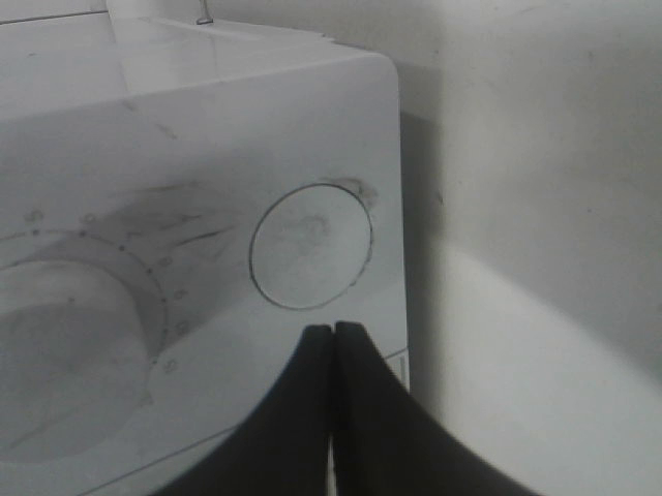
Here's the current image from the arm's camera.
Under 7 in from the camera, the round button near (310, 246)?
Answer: yes
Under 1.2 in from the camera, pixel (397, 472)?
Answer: no
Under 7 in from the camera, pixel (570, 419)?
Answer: yes
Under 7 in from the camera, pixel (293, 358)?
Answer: yes
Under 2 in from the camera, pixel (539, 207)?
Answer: no
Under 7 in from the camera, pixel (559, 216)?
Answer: yes
